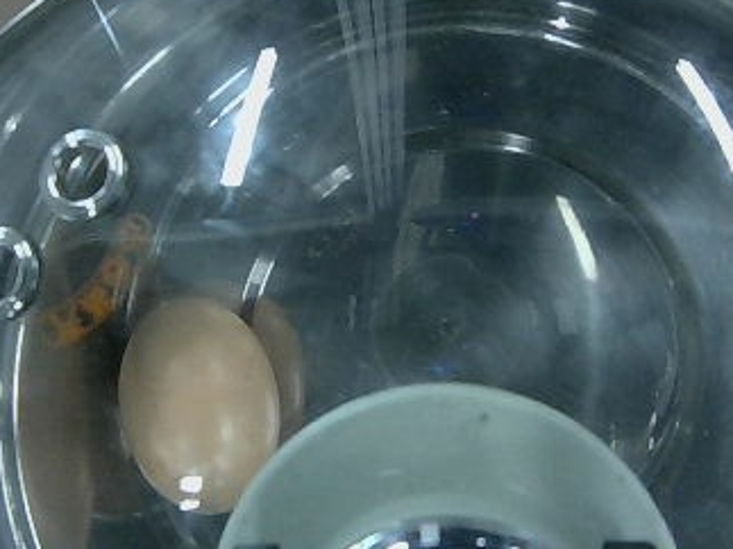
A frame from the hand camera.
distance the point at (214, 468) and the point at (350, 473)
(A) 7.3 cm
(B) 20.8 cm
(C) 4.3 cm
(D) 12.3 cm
D
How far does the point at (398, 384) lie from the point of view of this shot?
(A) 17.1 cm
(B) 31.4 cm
B
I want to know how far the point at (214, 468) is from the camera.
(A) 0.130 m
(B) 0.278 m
B
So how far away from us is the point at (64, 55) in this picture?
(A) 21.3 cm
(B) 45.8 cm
A
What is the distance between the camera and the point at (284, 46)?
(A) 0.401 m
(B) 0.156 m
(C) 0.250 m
C
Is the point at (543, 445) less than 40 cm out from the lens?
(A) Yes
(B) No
A
